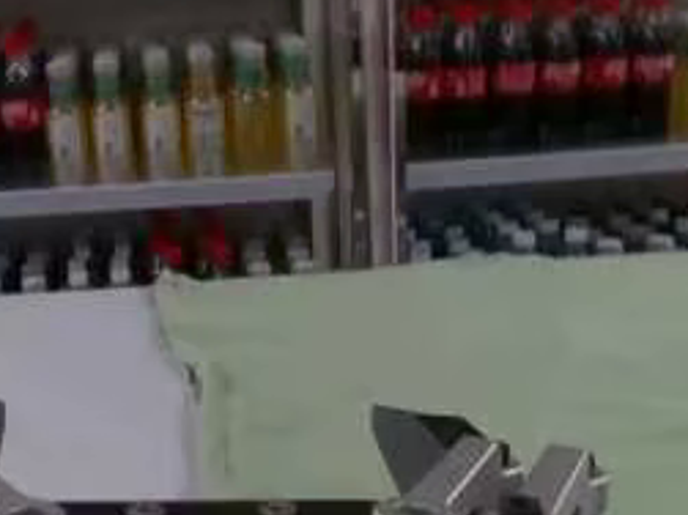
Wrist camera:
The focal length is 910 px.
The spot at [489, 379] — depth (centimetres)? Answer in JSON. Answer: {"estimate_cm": 53.8}
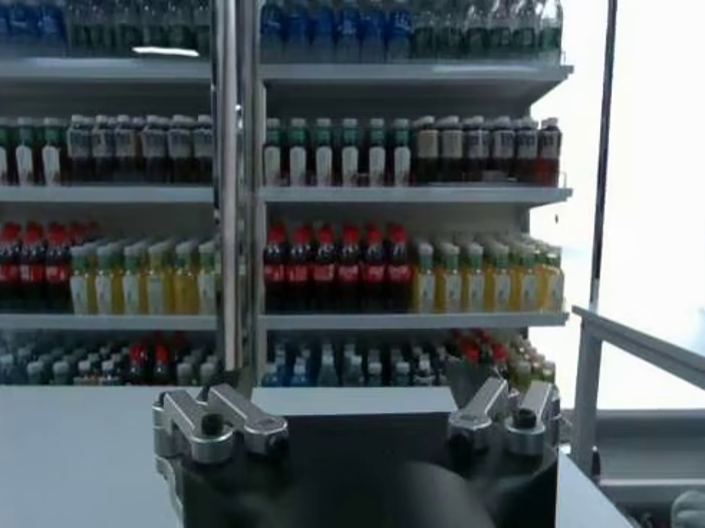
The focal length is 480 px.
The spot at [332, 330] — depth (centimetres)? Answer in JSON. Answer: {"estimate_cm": 157.8}
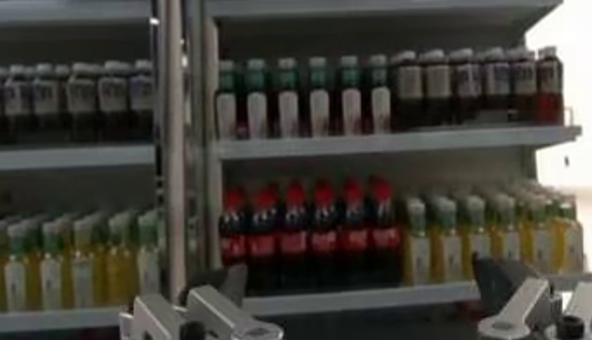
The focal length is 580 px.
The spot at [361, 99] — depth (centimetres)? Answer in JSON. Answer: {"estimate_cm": 137.3}
